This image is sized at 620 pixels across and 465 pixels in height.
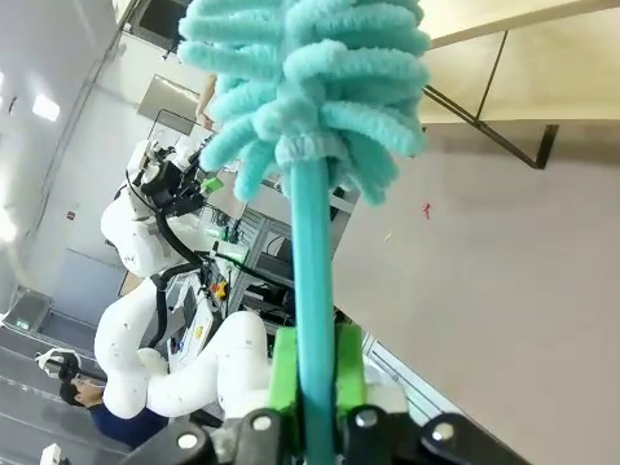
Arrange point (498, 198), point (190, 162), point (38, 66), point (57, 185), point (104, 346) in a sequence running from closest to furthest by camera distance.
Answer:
point (498, 198) → point (190, 162) → point (104, 346) → point (38, 66) → point (57, 185)

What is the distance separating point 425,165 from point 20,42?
3.46 meters

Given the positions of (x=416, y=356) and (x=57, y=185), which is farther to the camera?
(x=57, y=185)

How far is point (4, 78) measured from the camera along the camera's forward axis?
298.1 cm

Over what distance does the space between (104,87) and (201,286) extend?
406.7cm

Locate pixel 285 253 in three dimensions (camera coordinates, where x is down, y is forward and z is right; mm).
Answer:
(141, 3207, -168)

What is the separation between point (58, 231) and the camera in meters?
5.63

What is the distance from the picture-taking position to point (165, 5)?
21.444 feet

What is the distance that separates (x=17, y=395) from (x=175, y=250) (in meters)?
4.30

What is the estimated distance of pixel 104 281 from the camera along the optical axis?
572.6 centimetres

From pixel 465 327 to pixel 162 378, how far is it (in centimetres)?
74.2

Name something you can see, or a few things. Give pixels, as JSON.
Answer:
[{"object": "teal duster", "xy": [308, 51]}]

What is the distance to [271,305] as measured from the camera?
3.07 m

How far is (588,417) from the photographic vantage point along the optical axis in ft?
1.58

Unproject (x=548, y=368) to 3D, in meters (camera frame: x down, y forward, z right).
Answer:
(0.188, 0.571, 0.326)

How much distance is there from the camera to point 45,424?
12.552 feet

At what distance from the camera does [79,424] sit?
13.345 ft

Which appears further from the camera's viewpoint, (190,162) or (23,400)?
(23,400)
